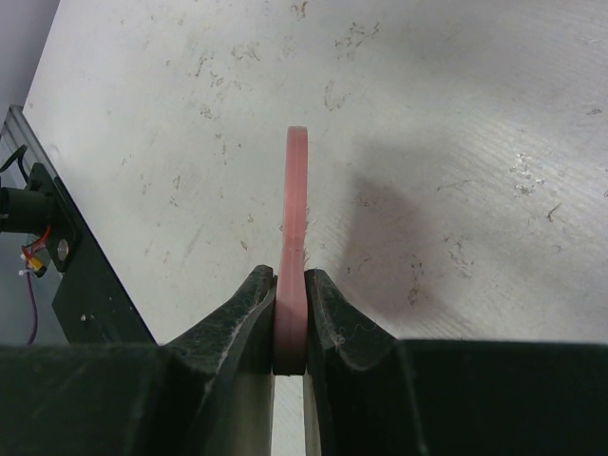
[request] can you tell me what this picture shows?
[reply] a black gripper holds a long, thin pinkish-red object above a scuffed pale surface, with some dark equipment and wires off to the left.
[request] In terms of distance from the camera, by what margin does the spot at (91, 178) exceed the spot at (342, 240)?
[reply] It's 0.239 m farther away.
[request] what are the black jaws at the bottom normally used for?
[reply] gripping and picking things up
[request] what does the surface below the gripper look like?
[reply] a whitish surface with dark scuffs and marks
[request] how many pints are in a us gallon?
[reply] 8 pints
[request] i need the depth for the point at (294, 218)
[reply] 0.166 m, roughly.
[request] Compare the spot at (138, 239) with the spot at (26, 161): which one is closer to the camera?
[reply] Closer: the spot at (138, 239)
